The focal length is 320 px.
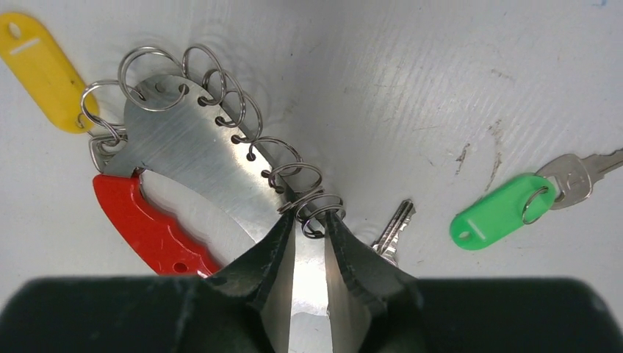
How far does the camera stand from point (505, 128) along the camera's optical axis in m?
0.13

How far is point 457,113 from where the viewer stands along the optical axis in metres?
0.13

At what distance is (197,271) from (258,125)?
0.287ft

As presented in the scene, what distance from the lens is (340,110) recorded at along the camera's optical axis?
134 millimetres

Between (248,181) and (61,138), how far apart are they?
88mm

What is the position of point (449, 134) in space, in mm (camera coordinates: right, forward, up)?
(59, 136, 19)

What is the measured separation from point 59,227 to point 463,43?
0.21 metres

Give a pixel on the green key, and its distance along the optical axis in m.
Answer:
[499,209], 0.147 m

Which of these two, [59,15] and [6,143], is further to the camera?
[6,143]

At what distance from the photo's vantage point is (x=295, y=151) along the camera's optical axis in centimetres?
14.2

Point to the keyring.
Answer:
[184, 147]

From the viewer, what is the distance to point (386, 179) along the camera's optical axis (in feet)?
0.48

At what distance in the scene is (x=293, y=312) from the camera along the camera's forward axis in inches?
7.36

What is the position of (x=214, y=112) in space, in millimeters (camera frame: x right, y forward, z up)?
(-42, 136, 29)

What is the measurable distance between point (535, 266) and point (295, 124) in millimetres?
145

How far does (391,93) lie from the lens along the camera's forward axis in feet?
0.42

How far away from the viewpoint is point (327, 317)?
188 mm

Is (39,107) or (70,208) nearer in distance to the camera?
(39,107)
